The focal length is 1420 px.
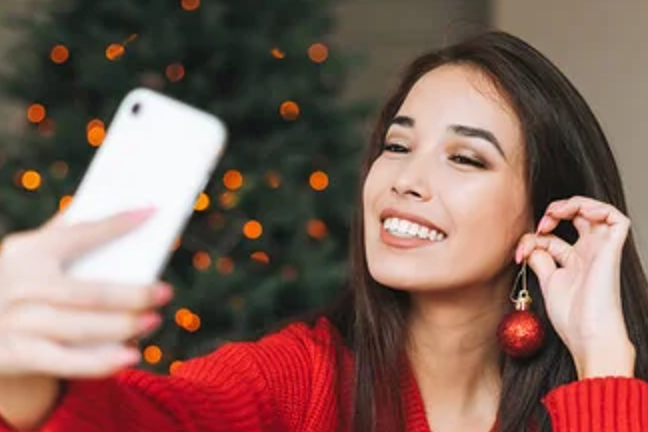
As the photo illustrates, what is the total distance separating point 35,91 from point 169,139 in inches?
84.1

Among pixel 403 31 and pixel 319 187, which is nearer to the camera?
pixel 319 187

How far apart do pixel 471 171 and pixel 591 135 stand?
17cm

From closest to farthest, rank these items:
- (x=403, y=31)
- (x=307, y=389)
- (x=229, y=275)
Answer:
(x=307, y=389)
(x=229, y=275)
(x=403, y=31)

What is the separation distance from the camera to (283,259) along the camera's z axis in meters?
2.85

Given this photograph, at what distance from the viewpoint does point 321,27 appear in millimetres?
2965

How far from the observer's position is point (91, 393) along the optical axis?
1.01m

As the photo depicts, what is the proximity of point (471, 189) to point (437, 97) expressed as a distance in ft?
0.40

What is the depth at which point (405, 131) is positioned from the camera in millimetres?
1635

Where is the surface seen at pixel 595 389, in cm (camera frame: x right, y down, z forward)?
(26, 17, 138)

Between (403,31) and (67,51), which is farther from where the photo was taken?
(403,31)

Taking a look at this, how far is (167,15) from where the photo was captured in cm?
289

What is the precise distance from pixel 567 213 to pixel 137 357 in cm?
75

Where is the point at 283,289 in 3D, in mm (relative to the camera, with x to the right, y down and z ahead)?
(-81, 145, 2808)

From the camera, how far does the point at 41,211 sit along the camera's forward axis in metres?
2.85

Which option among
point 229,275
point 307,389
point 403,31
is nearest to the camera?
point 307,389

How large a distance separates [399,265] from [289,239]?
136 centimetres

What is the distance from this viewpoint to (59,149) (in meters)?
2.91

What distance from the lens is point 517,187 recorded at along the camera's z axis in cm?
162

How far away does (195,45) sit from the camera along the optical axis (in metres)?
2.88

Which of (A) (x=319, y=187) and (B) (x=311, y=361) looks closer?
(B) (x=311, y=361)

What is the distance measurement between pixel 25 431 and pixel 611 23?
2939mm

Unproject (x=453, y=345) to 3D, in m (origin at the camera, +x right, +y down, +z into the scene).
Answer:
(0.15, 0.15, 1.67)
